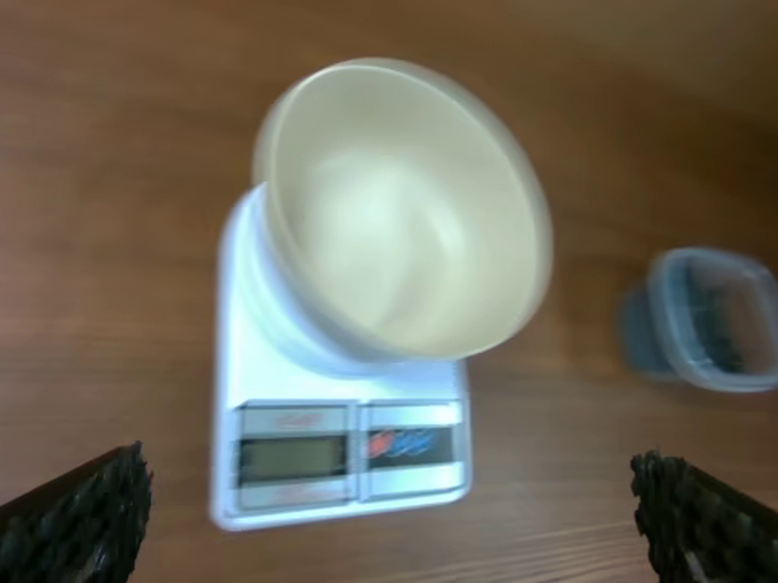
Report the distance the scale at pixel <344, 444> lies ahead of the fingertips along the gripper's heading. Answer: 0.158 m
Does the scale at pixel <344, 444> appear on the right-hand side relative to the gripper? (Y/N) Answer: N
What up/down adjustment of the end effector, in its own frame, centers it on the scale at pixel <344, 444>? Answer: down 0.135 m
